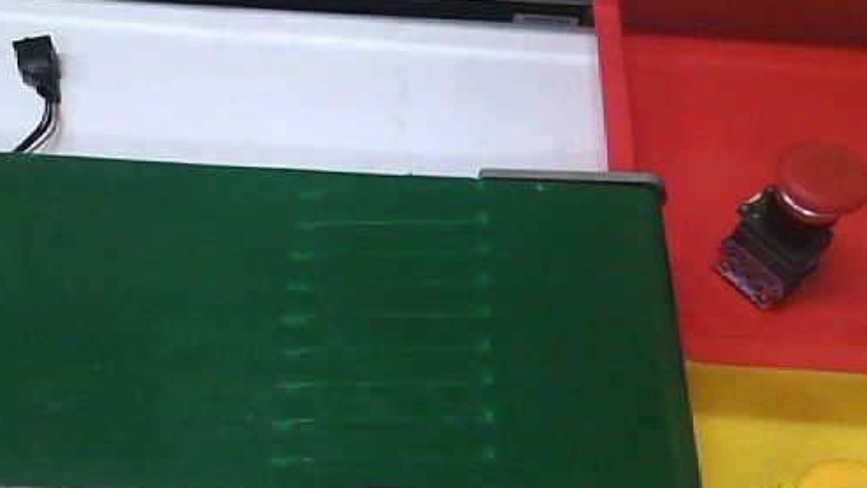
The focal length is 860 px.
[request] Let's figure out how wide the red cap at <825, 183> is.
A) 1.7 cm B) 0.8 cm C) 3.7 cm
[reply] C
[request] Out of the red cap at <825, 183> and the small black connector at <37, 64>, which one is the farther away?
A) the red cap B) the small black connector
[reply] B
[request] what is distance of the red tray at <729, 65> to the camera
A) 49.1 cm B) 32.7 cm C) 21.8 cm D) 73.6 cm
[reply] A
